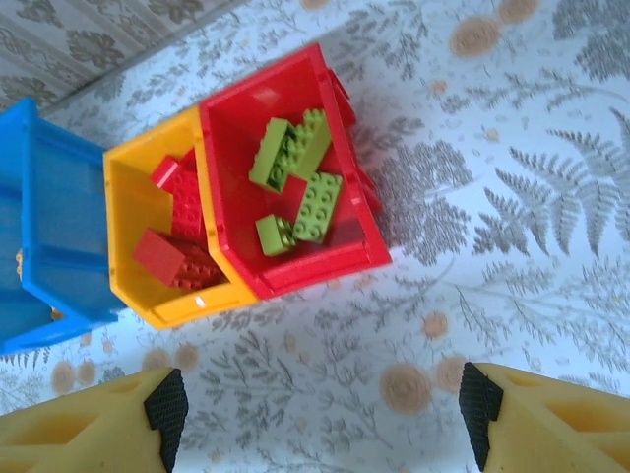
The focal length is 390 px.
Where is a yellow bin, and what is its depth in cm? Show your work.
Location: (139, 206)
Edges: (136, 138), (192, 319)
Apparent size = sqrt((192 - 136)^2 + (319 - 138)^2) = 189 px
Real size ≈ 18.0 cm
Depth = focal length * real size / apparent size = 390 * 18.0 / 189 = 37.1 cm
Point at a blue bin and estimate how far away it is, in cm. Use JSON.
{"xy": [49, 163], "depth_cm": 39.5}
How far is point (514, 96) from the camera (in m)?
0.313
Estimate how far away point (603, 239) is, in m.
0.270
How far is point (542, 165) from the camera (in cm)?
29.5
